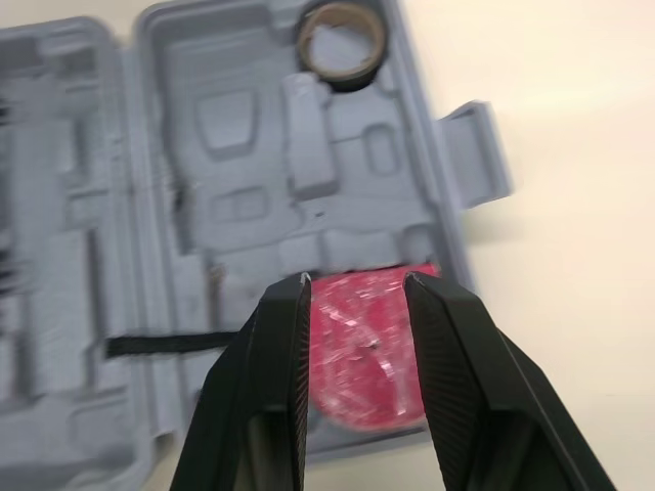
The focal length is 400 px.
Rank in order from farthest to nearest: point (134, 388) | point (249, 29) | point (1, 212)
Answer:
point (249, 29)
point (1, 212)
point (134, 388)

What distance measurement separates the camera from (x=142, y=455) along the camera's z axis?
143 millimetres

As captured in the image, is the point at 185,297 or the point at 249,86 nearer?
the point at 185,297

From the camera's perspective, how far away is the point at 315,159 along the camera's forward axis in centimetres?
16.9

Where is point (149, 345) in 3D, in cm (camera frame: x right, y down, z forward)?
(-6.7, 3.5, 14.9)

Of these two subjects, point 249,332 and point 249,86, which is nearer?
point 249,332

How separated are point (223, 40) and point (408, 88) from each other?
9.3cm

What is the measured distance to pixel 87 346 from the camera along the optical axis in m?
0.15

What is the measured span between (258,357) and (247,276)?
10.7cm

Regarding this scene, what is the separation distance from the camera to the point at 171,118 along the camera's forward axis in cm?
18.2

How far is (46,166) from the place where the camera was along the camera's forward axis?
179mm

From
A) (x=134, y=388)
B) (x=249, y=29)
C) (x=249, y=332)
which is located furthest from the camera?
(x=249, y=29)

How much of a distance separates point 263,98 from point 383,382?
0.14m

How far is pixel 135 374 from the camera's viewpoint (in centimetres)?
14.8

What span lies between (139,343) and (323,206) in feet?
0.30

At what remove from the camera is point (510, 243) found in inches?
7.07

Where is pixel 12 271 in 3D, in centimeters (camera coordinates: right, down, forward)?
(-13.6, 0.8, 17.0)

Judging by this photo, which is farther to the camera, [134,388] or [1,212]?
[1,212]

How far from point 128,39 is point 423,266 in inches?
7.17

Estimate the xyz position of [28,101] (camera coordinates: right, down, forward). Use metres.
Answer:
(-0.141, -0.071, 0.185)

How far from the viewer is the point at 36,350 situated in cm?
16.1

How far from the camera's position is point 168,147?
17.3 cm

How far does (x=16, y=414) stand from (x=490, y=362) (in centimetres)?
18.7
